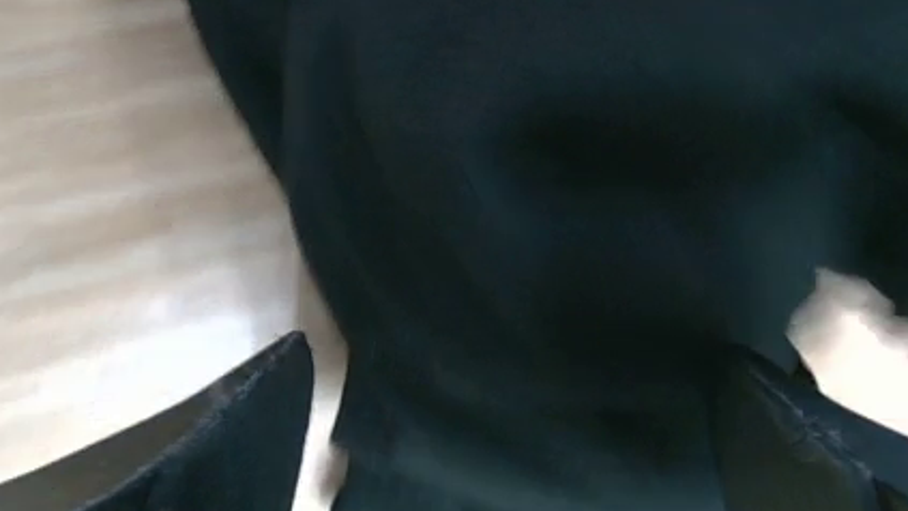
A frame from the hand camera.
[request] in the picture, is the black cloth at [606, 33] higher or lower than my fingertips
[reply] higher
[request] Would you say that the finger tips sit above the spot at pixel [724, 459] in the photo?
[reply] yes
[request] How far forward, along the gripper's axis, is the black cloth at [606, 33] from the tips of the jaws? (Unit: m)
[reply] 0.020
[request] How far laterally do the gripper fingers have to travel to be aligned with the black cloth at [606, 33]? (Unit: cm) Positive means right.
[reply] +1.4
